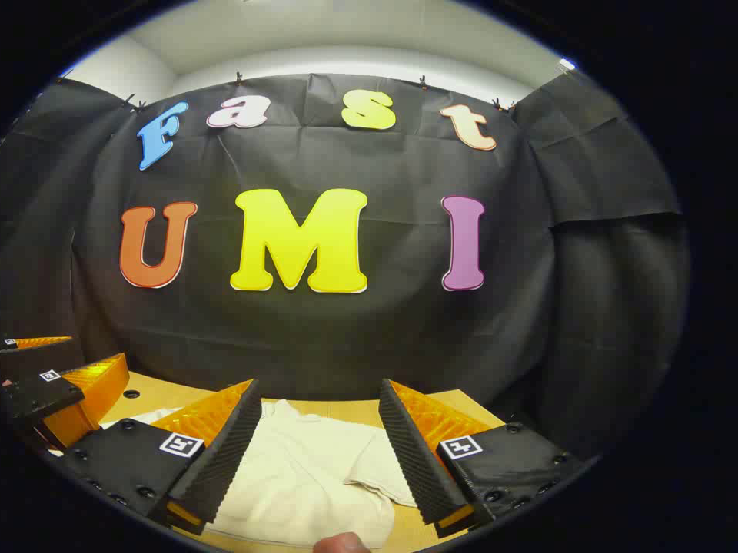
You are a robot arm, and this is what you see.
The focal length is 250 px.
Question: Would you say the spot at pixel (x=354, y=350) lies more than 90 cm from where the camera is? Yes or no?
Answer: no

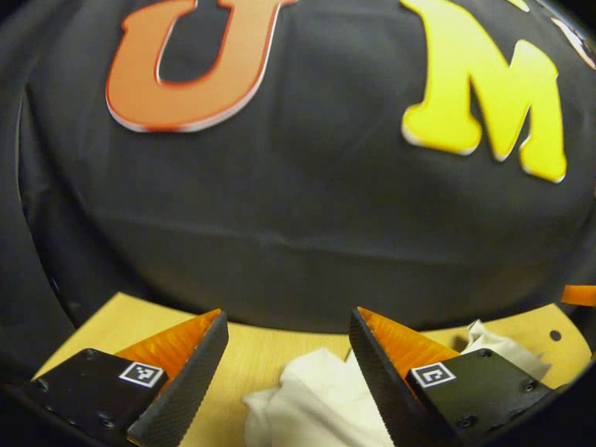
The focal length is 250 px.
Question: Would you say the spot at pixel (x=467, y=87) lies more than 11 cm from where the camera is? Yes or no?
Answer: yes

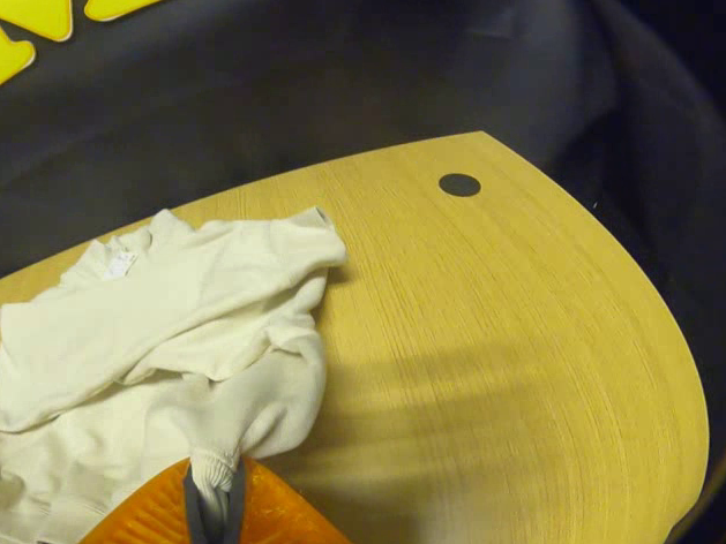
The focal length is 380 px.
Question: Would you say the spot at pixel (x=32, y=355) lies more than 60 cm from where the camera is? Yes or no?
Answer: no

